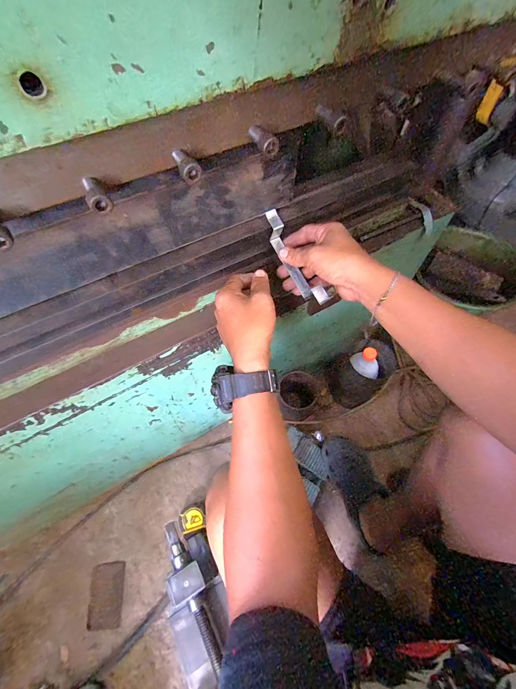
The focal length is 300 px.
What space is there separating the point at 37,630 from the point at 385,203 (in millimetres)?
1145

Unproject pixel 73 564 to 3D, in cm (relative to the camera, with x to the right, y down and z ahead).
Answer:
(-45.3, 54.1, 73.8)

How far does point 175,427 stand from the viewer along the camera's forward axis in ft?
2.255

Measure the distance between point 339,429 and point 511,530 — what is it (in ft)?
1.669

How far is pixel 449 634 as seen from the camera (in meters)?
0.558

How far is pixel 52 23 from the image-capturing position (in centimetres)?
16.8

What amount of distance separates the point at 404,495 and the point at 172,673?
2.024ft

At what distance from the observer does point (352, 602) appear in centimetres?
36.2

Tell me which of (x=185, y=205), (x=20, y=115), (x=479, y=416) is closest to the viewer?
(x=20, y=115)

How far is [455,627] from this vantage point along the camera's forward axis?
0.546 metres

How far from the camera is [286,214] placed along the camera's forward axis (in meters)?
0.433

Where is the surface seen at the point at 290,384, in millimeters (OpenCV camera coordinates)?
(93, 115, 867)

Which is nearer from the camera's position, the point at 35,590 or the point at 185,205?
the point at 185,205

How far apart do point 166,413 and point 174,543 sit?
262mm

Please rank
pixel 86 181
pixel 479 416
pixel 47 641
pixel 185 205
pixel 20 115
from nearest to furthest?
pixel 20 115 → pixel 86 181 → pixel 479 416 → pixel 185 205 → pixel 47 641

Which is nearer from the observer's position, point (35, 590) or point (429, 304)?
point (429, 304)

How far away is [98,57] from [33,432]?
0.427 m

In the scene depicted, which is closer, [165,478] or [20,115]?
[20,115]

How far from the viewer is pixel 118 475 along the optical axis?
0.743 metres

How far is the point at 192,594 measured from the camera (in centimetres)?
55.9

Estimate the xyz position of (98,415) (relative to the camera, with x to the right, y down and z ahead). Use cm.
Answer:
(-25.0, 11.2, 47.2)

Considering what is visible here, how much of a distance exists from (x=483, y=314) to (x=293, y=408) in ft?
2.147

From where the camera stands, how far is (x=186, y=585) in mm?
560
